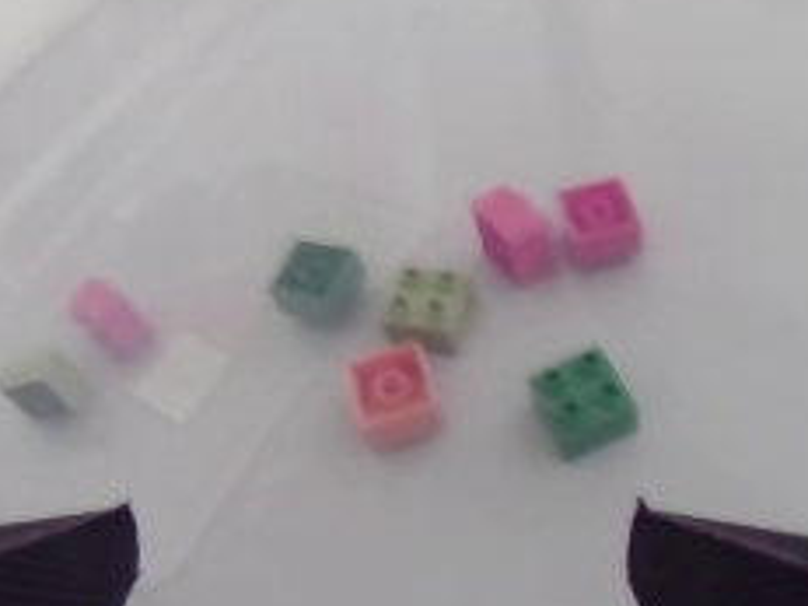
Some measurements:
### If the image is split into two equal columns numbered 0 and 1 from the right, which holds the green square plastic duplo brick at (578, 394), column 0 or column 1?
column 0

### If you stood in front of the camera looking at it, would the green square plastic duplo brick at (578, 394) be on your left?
yes

